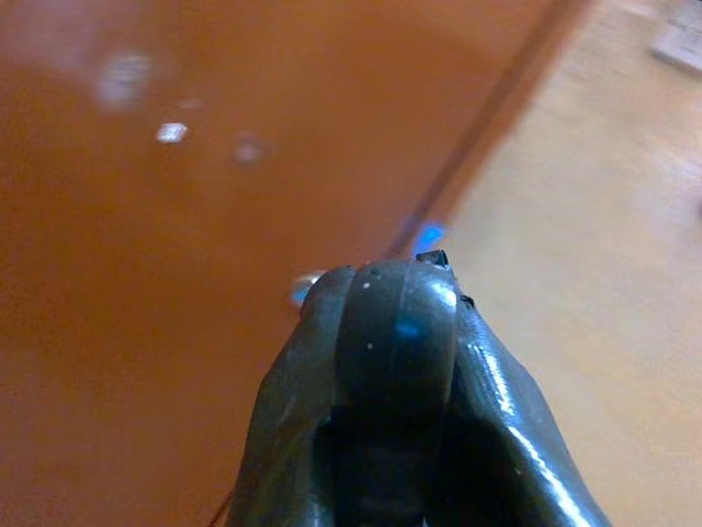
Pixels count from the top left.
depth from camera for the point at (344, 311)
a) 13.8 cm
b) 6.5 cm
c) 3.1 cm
b) 6.5 cm
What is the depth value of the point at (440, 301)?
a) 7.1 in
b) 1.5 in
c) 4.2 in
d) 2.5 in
d) 2.5 in
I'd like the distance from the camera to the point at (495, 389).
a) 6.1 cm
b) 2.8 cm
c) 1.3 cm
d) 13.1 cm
a) 6.1 cm
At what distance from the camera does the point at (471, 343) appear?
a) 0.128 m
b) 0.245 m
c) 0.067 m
c) 0.067 m
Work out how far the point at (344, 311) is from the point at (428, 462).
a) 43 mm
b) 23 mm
b) 23 mm
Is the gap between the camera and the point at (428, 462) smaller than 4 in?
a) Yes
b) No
a) Yes
